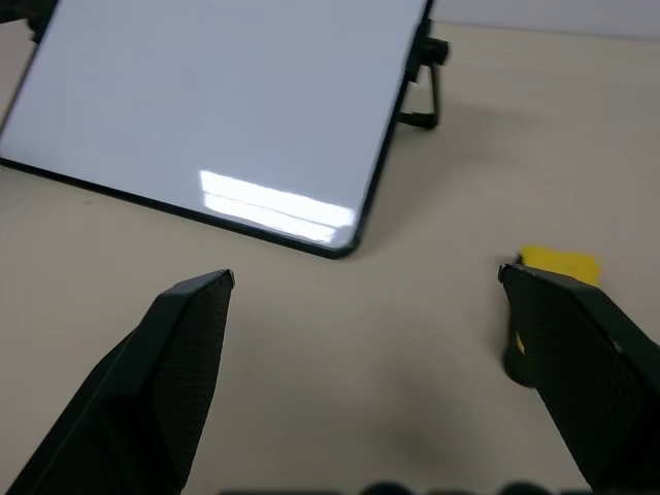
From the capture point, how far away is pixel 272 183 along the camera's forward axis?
0.749 ft

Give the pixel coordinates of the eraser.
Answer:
(558,266)

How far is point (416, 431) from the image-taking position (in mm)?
159

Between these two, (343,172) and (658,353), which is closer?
(658,353)

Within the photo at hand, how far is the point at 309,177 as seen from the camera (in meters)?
0.224

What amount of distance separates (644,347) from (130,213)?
25.7 centimetres

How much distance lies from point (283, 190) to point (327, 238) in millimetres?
38

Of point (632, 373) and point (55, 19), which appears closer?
point (632, 373)

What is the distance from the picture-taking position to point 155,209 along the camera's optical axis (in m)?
0.251

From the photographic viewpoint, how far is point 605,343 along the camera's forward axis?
0.218 feet

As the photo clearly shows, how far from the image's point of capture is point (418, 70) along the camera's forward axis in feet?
0.739

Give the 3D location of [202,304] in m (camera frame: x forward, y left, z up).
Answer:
(0.082, 0.025, -0.012)

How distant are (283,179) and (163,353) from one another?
172mm

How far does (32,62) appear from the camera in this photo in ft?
0.939

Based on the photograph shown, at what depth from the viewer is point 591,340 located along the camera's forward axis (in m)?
0.070

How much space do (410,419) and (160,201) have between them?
0.604 feet

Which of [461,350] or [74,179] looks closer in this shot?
[461,350]

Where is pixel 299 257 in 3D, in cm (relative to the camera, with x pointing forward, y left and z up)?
(22.7, 1.4, -0.6)
